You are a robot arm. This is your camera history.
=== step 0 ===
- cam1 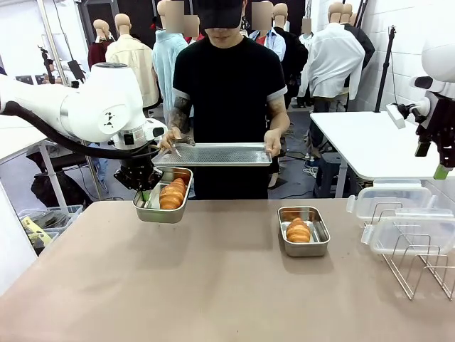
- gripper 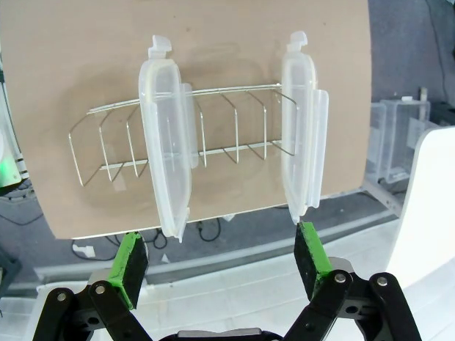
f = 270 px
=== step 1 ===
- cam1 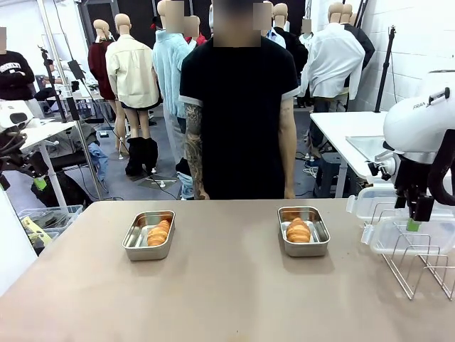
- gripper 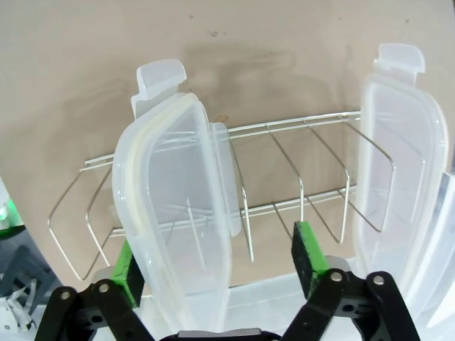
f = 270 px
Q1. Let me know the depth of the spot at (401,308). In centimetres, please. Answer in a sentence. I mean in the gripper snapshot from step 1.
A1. The camera is 7.2 cm from the spot at (401,308).

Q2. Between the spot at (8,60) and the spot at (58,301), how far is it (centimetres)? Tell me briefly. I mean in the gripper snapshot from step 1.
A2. Estimated: 26.2 cm.

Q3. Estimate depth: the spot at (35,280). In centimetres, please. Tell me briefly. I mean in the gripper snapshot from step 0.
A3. Around 144.1 cm.

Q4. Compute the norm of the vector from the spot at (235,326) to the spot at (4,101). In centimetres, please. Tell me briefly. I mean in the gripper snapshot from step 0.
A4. Roughly 134.9 cm in a straight line.

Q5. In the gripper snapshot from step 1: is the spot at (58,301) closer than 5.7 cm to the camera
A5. No.

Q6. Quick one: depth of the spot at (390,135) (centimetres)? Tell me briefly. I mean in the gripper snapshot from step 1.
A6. Approximately 17.3 cm.

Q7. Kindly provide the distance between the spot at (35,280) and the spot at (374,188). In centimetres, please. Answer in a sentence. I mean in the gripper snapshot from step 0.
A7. The distance is about 211.4 cm.

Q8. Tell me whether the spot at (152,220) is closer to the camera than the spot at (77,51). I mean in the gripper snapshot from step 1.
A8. Yes.

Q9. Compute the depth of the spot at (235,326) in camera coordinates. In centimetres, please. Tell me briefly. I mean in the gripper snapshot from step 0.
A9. 121.2 cm from the camera.

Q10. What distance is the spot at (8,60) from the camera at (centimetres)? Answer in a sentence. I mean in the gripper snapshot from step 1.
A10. It's about 19.4 cm away.

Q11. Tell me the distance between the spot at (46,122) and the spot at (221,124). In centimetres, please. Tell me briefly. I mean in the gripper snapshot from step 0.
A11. Straight line: 26.6 cm.

